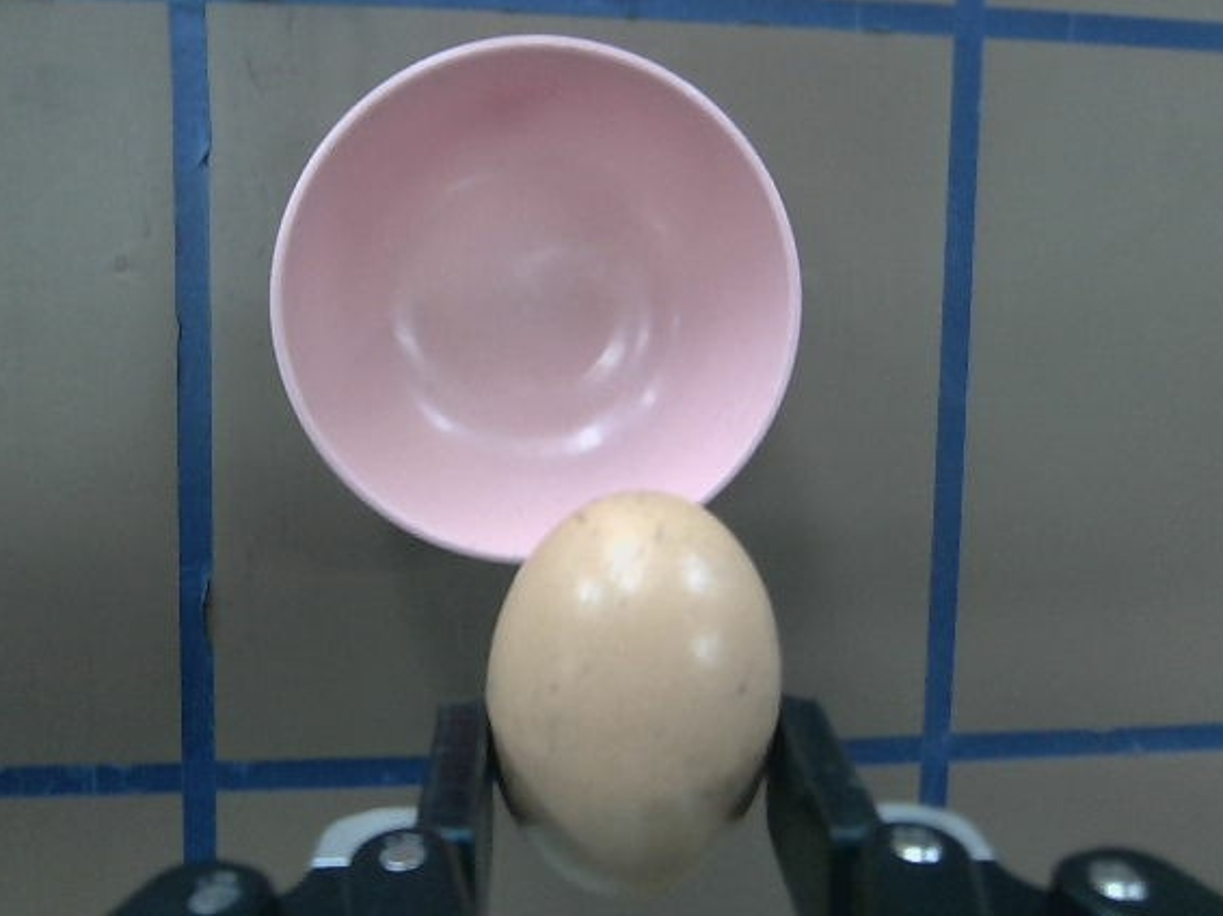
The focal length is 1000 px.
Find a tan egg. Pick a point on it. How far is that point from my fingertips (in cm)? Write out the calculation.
Where the fingertips would meet: pixel (627, 759), depth: about 16.0 cm
Tan egg: pixel (634, 668), depth: about 13.4 cm
Forward = object depth - fingertip depth = 13.4 - 16.0 = -2.6 cm
Right of the fingertips: about -0.1 cm
Down from the fingertips: about -2.2 cm
Straight-line distance = sqrt(forward^2 + right^2 + down^2) = sqrt((-2.6)^2 + (-0.1)^2 + (-2.2)^2) = 3.4 cm
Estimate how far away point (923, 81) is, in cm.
31.7
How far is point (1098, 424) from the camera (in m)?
0.33
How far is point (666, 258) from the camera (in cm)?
29.4
